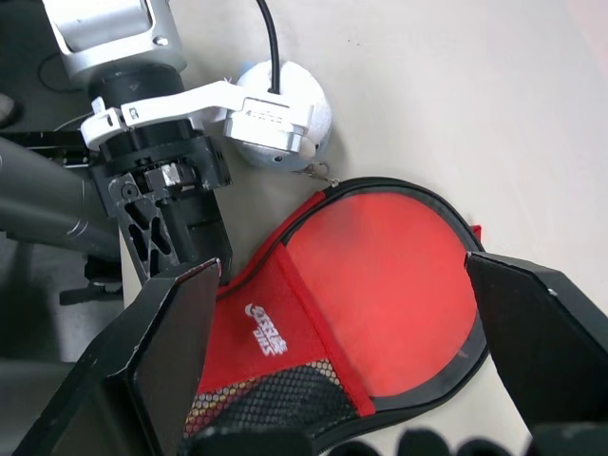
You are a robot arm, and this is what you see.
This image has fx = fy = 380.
[request] Which is farther out, the table tennis paddle @ (380, 284) or the point at (291, 356)?
[reply] table tennis paddle @ (380, 284)
[request] Which of the point at (463, 373) and the point at (296, 36) is at the greater distance from the camera?
[reply] point at (296, 36)
[request] From the table tennis paddle @ (380, 284), how far is the point at (291, 356) (centimetres)? A rough figure will do. Leave out the unit.
[reply] 8
[request] In this picture, how far from the camera is the point at (277, 61) (centimetres)? A rough figure will do. Leave out the unit.
[reply] 24
[request] What's the distance to the point at (381, 66) from the camera position (centimetres)? A rough figure will do. Leave out the unit.
[reply] 36
[request] Check whether the point at (474, 202) lies at a greater depth than the point at (181, 277). Write 1 for yes and 0 for no.
[reply] 1
[request] Please estimate how far the point at (277, 61) lies from the point at (181, 277). In centimetres, please. A rough figure will do. Leave out the unit.
[reply] 19
